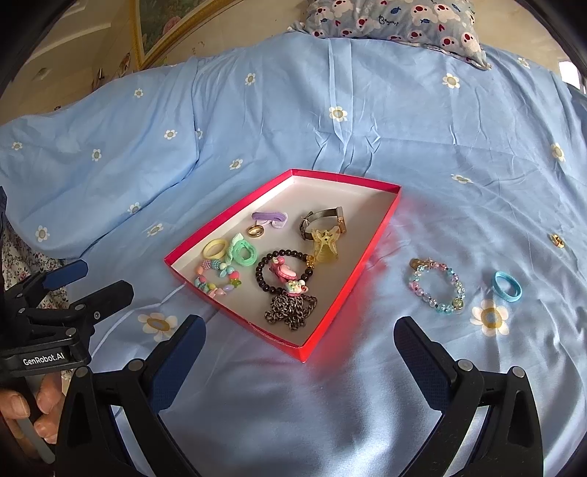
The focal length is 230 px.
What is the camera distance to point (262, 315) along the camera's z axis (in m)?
0.20

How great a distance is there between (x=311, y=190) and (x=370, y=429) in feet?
1.17

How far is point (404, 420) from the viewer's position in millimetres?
98

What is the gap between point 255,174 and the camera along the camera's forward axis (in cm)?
53.9

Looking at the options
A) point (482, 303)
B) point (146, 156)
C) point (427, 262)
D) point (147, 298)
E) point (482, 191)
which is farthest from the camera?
point (146, 156)

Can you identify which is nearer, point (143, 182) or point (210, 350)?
point (210, 350)

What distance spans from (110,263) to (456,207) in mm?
633

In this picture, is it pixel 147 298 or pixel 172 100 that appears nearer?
pixel 147 298

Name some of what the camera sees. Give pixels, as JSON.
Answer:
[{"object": "metal chain", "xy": [292, 310]}, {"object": "patterned pillow", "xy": [395, 18]}, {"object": "gold ring", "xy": [256, 230]}, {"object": "pastel bead bracelet", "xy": [436, 285]}, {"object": "blue hair tie", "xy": [507, 285]}, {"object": "black bead bracelet", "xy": [284, 271]}]

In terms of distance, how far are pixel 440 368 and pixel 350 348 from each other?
0.10m

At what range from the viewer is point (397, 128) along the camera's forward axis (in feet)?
1.43

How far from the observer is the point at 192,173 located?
2.288 feet

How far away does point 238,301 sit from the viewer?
220mm

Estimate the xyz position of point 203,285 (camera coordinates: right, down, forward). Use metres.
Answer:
(-0.105, 0.038, 0.233)

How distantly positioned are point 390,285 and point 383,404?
114mm

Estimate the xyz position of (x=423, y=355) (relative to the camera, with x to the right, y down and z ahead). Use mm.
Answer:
(49, 40, 72)

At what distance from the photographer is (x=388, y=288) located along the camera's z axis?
0.20m

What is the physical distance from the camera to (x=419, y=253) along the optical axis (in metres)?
0.23
